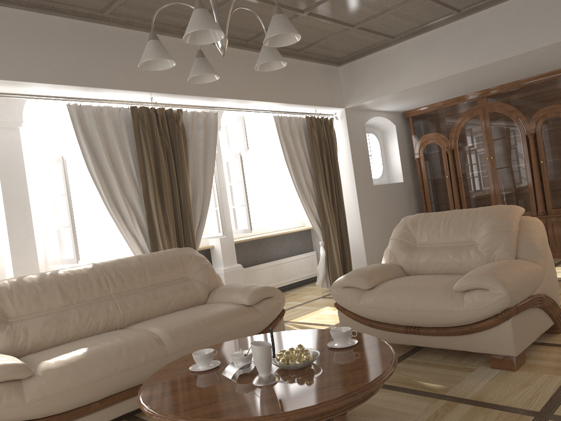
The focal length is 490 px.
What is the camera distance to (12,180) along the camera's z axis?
4.00m

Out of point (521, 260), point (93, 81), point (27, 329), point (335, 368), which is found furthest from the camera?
point (93, 81)

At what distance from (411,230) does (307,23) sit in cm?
242

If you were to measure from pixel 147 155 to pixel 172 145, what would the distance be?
1.13 ft

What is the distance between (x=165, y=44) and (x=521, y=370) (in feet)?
12.8

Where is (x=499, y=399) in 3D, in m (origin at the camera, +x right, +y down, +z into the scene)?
(1.09, 0.94, 2.41)

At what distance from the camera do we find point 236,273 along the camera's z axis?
5.49 m

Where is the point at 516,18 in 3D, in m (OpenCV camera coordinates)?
(2.36, -1.92, 4.87)

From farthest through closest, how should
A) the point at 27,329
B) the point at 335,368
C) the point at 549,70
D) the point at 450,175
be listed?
the point at 450,175, the point at 549,70, the point at 27,329, the point at 335,368

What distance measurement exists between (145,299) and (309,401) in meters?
1.97

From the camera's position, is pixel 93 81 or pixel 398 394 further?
pixel 93 81

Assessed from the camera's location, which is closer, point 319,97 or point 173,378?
point 173,378

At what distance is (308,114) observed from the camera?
6144 millimetres

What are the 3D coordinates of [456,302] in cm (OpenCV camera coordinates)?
(105, 55, 292)

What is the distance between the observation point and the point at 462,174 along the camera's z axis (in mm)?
6877

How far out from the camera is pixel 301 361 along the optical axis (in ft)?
6.82

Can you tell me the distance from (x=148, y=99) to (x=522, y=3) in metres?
3.79

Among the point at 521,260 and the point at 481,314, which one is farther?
the point at 521,260

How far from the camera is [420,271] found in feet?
12.0

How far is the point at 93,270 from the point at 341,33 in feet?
11.7

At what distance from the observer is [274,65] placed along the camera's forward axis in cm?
252

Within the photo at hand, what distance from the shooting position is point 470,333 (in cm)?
289

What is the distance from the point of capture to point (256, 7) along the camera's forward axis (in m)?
4.33
